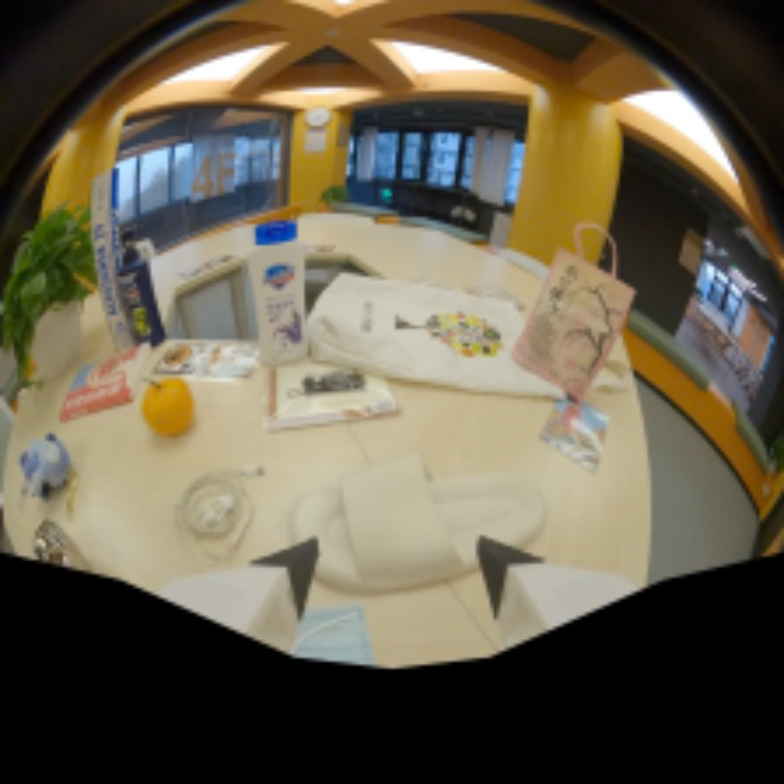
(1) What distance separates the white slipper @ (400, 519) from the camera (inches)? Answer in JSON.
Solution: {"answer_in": 9.1}
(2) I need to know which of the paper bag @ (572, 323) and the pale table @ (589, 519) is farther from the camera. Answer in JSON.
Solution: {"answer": "paper bag"}
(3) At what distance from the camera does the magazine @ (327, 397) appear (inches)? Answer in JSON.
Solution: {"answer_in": 14.9}
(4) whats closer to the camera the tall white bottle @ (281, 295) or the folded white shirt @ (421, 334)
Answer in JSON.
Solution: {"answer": "tall white bottle"}
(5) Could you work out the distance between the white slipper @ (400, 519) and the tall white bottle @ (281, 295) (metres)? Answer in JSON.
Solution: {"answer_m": 0.302}
